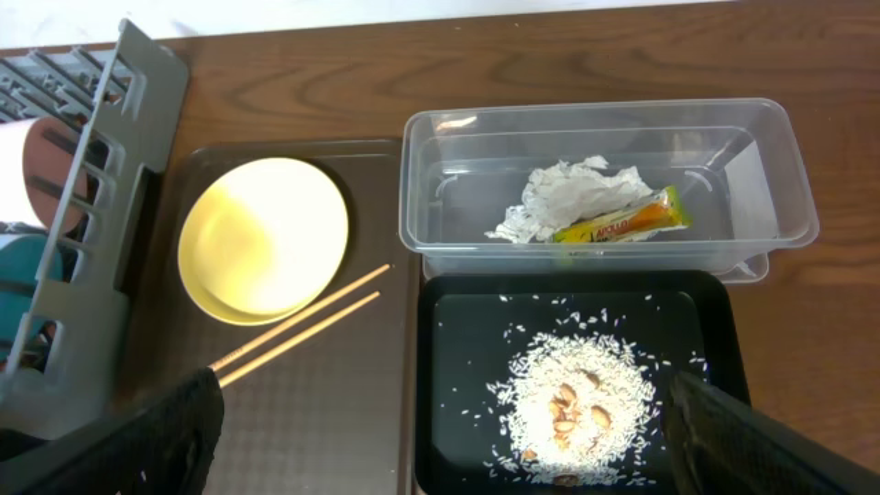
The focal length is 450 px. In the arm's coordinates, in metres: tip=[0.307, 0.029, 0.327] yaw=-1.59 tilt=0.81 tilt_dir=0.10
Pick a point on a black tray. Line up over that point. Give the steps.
Black tray: pixel (679, 322)
Spot straight below the gripper: (482, 417)
Gap right in the picture ≈ 0.184 m
Gap up in the picture ≈ 0.084 m
Picture right, in the arm's axes = (cos(yaw), sin(yaw)) = (cos(-1.59), sin(-1.59)) = (-0.019, -1.000)
Picture up, in the arm's axes = (-sin(yaw), cos(yaw)) = (1.000, -0.019)
Move = gap right × picture right + gap up × picture up = 0.184 × (-0.019, -1.000) + 0.084 × (1.000, -0.019) = (0.081, -0.186) m
Target = tip + move = (0.307, 0.029) + (0.081, -0.186) = (0.388, -0.157) m
Distance to move = √(0.081² + (-0.186)²) = 0.203 m
Lined up before the move (within 0.02 m)? 0.203 ≥ 0.02, so no
